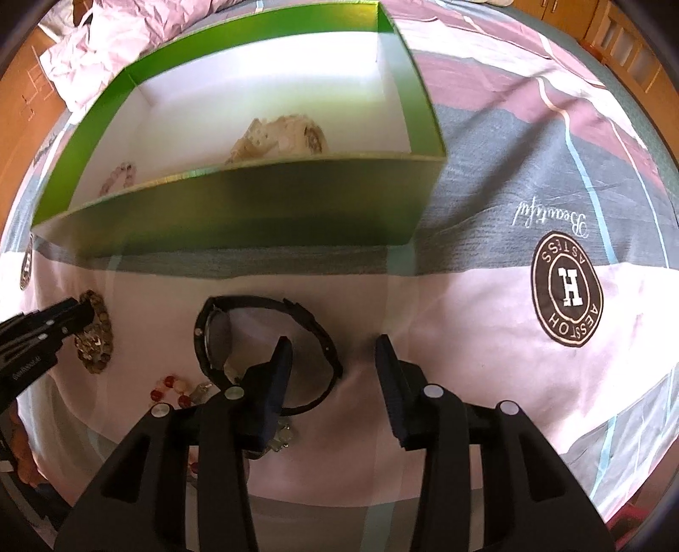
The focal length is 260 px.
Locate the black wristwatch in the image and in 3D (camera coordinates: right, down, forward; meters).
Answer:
[262, 340], at (-0.038, 0.033, 0.131)

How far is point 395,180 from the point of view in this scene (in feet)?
0.28

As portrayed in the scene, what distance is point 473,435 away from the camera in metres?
0.06

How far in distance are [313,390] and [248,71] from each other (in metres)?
0.29

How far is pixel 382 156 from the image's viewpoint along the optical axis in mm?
74

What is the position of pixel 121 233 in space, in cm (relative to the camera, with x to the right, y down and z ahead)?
(-12.7, -2.6, 11.6)

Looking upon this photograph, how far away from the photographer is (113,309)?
0.467 ft

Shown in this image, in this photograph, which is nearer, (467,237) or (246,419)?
(246,419)

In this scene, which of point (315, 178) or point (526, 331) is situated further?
point (526, 331)

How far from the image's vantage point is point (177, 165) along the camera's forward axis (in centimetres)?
17.1

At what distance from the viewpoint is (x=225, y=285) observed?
0.462ft

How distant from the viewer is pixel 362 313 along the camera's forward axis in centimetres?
12.8

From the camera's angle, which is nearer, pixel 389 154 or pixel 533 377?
pixel 389 154

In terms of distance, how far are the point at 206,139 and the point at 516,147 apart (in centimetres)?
25.7

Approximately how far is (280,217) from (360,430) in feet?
0.36

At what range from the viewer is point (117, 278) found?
0.15m

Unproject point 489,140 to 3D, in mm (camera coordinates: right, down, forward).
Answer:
(122, -108, 160)

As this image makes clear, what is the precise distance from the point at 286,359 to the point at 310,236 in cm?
6.2
